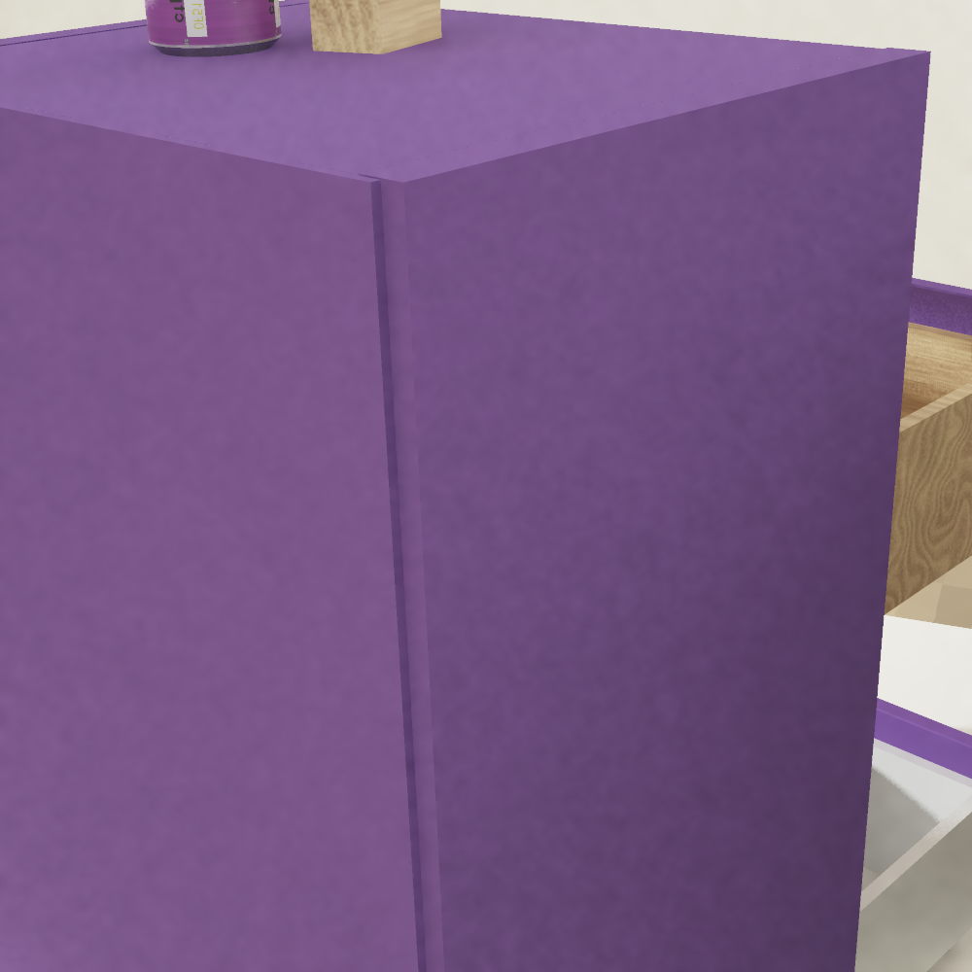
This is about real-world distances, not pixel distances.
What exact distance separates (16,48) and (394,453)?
328 mm

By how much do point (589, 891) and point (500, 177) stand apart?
0.861 ft

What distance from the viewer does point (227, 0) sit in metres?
0.600

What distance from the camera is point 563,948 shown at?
0.546 metres

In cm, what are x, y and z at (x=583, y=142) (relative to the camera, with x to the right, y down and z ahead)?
(2.8, -9.8, 44.2)

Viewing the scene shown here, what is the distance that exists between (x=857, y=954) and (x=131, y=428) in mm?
495

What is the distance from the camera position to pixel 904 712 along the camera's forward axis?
924 millimetres

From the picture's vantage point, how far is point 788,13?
9.611ft

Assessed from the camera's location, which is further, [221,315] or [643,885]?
[643,885]

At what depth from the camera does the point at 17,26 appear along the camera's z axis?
402.1 centimetres

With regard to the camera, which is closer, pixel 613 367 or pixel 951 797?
pixel 613 367

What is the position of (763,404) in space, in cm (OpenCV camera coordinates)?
(9.8, -2.9, 54.7)

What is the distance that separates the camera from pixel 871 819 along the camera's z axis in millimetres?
949

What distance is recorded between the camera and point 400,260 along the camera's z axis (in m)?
0.406

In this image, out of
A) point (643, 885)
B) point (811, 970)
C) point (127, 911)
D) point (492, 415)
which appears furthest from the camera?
point (811, 970)

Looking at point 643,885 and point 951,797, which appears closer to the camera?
point 643,885

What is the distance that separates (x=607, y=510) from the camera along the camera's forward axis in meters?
0.497

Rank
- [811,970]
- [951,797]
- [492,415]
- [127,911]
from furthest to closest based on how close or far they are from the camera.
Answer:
[951,797] > [811,970] > [127,911] > [492,415]

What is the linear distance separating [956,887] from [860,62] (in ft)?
1.714

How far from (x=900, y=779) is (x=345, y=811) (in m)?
0.515

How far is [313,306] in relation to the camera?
43.3 cm

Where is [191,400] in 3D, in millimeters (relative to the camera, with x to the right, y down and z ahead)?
(-93, -27, 492)

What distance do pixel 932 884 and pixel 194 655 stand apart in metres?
0.493
